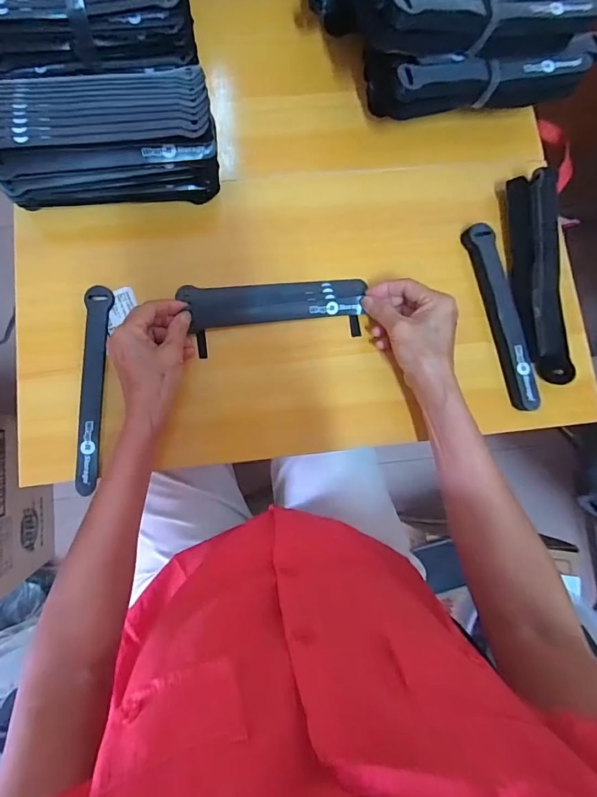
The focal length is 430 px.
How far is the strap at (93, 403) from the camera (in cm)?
41.8
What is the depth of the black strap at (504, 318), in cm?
45.1
